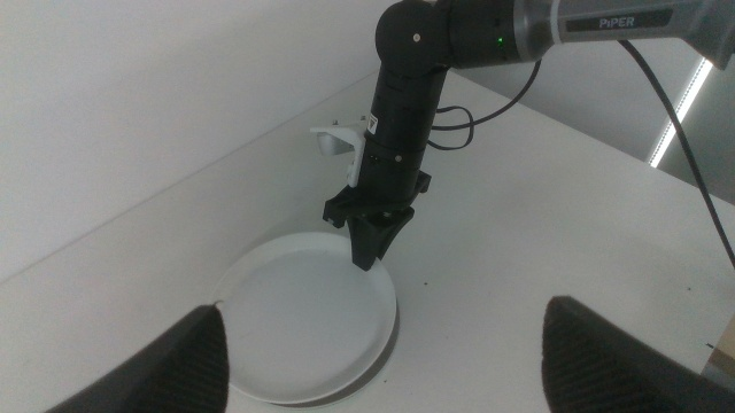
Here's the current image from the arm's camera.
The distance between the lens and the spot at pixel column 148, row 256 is 25 inches.
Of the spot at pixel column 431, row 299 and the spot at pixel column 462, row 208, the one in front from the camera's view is the spot at pixel column 431, row 299.
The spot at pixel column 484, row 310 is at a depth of 22 inches.
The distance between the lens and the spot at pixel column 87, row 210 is 25 inches.
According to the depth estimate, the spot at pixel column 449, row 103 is 32 inches from the camera.
